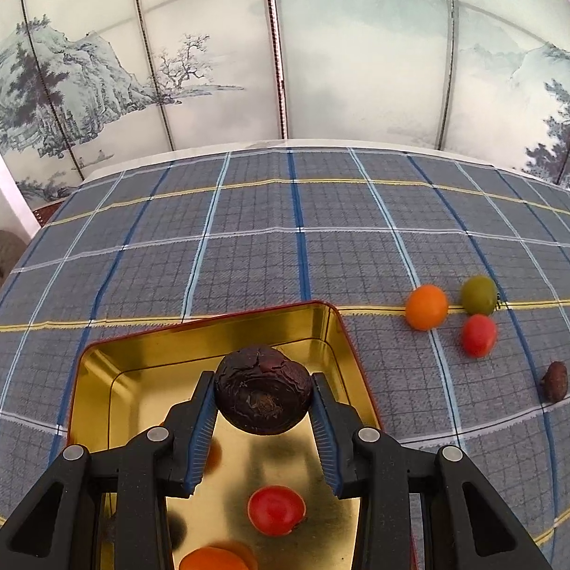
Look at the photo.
### If the green tomato at (478,295) started tipping sideways toward the painted folding screen, which side of the green tomato at (478,295), left or right as the camera sees it, would need a brace?
Left.

### Excluding the object nearer the right edge of the view, which one remains, the dark brown wrinkled fruit at (262,389) or the green tomato at (478,295)?
The dark brown wrinkled fruit.

### If the painted folding screen drifted to the right in the image and the red tomato at (478,335) didn't move, would the two get closer horizontally?
Yes.

### If a point cloud filter discards everything beyond a cutoff distance, which of the dark brown wrinkled fruit at (262,389) or the painted folding screen could survive while the other is cut?
The dark brown wrinkled fruit.

### Of the green tomato at (478,295) and the painted folding screen, is the green tomato at (478,295) the one that isn't nearer the camera?
No.

### If an object sitting exactly at the photo's centre swapped places with the gold tin tray at (148,358), which way would that object move, left or right?
Left.

